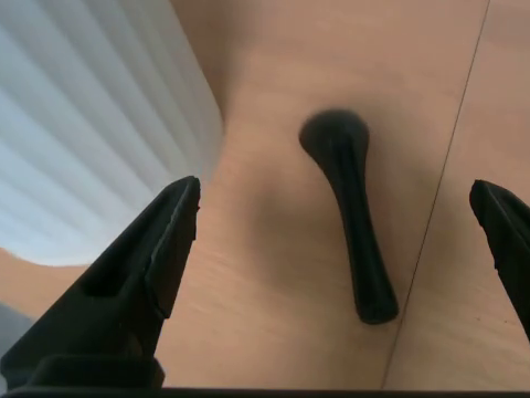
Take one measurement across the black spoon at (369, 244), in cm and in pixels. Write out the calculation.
Actual span ≈ 13.3 cm
Edges: (325, 110), (394, 318)
Span in pixels = sqrt((394 - 325)^2 + (318 - 110)^2) = 219 px
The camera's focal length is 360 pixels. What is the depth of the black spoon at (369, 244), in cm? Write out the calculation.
Distance from the camera = focal length * actual span / span in pixels = 360 * 13.3 / 219 = 21.9 cm
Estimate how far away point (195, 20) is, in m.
0.314
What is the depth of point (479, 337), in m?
0.177
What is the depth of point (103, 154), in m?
0.167
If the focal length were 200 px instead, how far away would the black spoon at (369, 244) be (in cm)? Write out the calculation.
Distance from the camera = focal length * actual span / span in pixels = 200 * 13.3 / 219 = 12.1 cm
